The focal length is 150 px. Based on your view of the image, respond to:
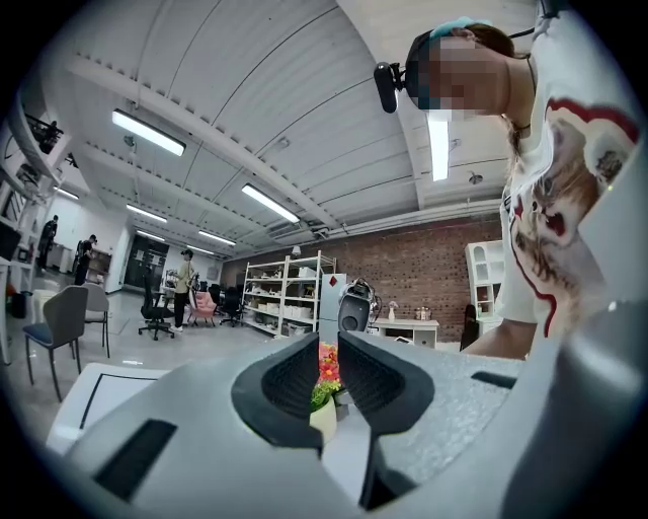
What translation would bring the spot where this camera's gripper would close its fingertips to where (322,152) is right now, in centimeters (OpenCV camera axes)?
(-5.7, -153.7, 181.1)

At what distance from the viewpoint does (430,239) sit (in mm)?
2622

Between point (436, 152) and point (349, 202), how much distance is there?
187.5 cm

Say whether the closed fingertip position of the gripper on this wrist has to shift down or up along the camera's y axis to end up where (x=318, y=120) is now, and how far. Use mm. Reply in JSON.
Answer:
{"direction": "up", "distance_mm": 1675}

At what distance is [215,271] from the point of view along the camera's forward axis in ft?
18.02

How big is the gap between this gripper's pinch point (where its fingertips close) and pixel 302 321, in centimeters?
342.3

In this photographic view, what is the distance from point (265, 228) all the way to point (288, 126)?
10.164 ft

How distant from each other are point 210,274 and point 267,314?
11.295 feet

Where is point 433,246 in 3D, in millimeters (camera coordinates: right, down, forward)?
(2049, -200, 2560)

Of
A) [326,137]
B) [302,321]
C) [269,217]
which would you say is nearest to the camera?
[326,137]

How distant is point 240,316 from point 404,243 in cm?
514.0

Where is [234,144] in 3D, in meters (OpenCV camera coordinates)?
(-1.274, -1.575, 1.659)

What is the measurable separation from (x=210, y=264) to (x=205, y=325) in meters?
3.06

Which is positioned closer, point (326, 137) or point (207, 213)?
point (326, 137)

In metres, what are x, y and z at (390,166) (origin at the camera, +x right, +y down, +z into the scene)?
(0.978, -1.379, 2.033)

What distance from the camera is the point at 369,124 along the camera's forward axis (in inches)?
56.81

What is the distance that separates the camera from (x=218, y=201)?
3088mm

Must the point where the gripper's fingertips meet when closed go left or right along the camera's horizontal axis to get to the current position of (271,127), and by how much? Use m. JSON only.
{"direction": "left", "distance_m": 0.687}

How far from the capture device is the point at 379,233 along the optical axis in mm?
3276

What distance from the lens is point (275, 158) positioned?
2.03 metres

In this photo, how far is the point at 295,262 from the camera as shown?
3.59m

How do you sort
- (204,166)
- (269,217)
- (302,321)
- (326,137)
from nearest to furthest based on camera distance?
(326,137)
(204,166)
(302,321)
(269,217)

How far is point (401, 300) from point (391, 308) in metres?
0.27

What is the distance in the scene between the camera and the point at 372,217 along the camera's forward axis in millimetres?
3468

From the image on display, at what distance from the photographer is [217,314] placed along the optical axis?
15.914 feet

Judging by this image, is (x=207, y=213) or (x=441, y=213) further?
(x=207, y=213)

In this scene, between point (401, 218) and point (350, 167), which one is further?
point (401, 218)
